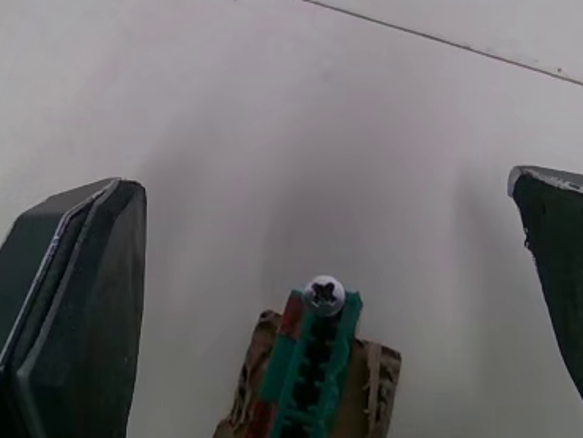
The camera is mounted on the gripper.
The distance from the camera to the point at (482, 321) comes out to 11 centimetres.
The depth of the point at (177, 92) minus the depth of the point at (21, 253) comes out to 8 centimetres.
Between the point at (228, 324) and the point at (120, 101), the one lying at greater depth is the point at (120, 101).
The point at (349, 163) is at a depth of 13 centimetres.
Relative to the camera, the point at (357, 160) sits at a depth of 13 centimetres.
In the real scene, the point at (228, 324) and the point at (482, 321) are separated by 4 centimetres, point to point.
